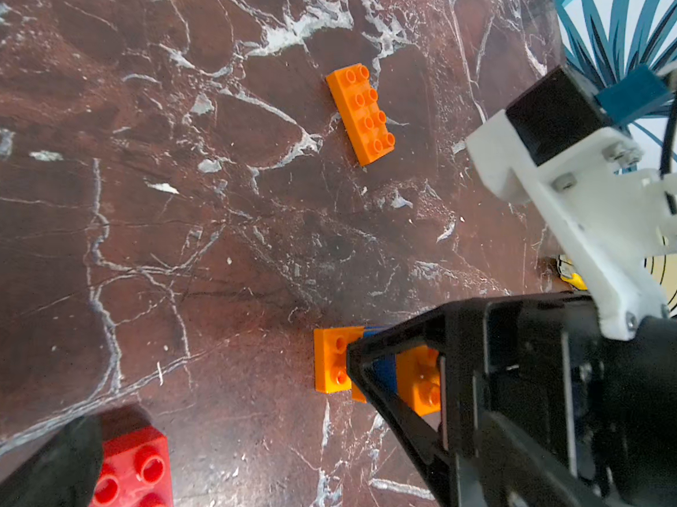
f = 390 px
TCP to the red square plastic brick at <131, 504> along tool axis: 0.018 m.
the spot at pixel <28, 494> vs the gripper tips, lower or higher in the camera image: Lower.
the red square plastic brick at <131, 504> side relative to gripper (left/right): Left.
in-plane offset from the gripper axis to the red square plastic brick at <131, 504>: 0.056 m to the left and 0.064 m down.
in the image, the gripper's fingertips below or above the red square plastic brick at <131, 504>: Above.
